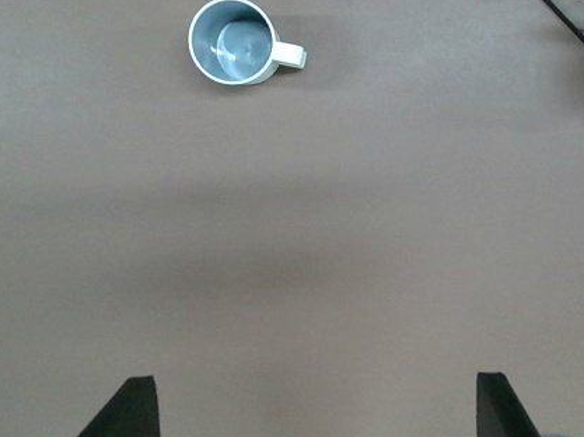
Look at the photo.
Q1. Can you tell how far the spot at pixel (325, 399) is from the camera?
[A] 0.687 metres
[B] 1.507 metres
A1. A

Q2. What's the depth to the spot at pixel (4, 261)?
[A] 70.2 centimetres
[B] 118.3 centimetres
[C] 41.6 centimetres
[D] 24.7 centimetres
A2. A

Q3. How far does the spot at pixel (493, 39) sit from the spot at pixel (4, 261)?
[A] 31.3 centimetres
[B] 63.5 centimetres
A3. B

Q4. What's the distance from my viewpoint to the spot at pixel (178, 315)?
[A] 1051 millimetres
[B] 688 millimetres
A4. B

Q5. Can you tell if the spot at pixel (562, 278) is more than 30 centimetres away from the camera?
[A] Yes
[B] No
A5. A

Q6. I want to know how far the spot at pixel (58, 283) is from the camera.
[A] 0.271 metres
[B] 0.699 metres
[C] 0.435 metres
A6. B

